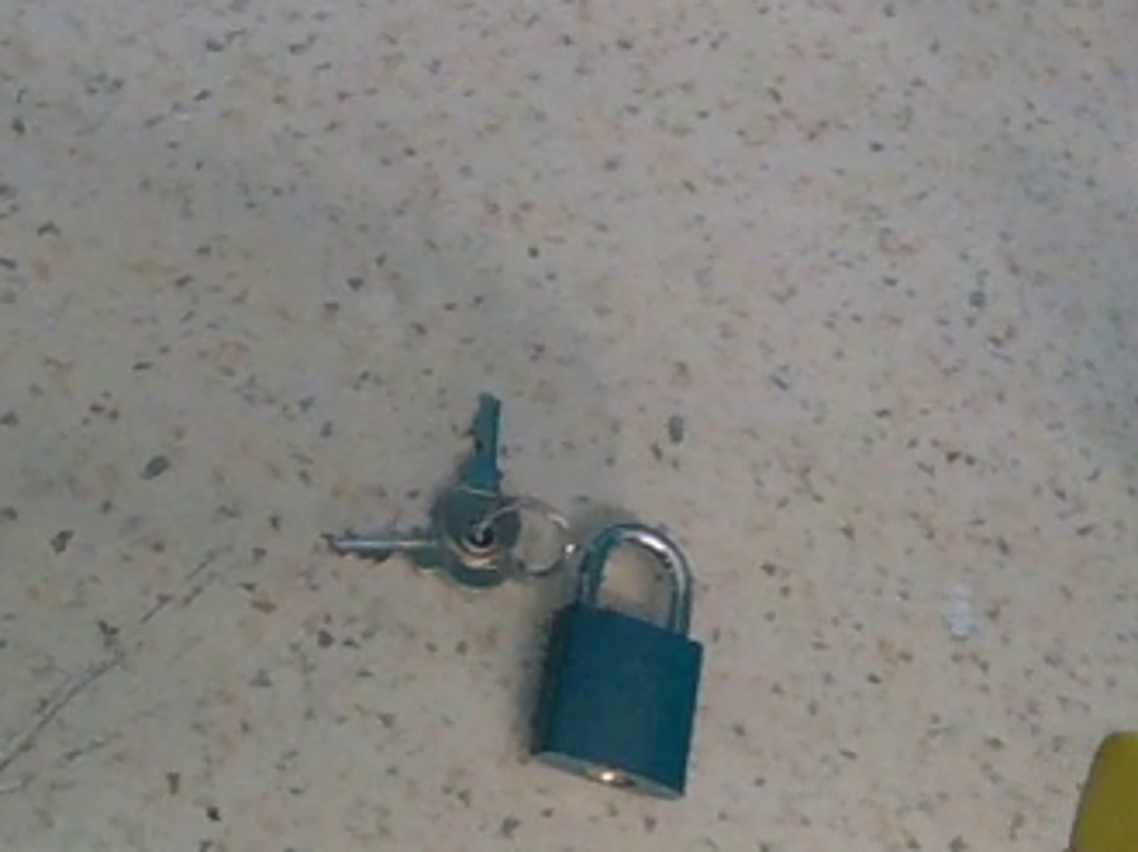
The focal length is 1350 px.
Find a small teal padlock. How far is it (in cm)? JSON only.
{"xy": [619, 688], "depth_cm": 21.0}
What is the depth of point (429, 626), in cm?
21.5
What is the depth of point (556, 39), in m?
0.276
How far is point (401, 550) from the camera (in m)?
0.218
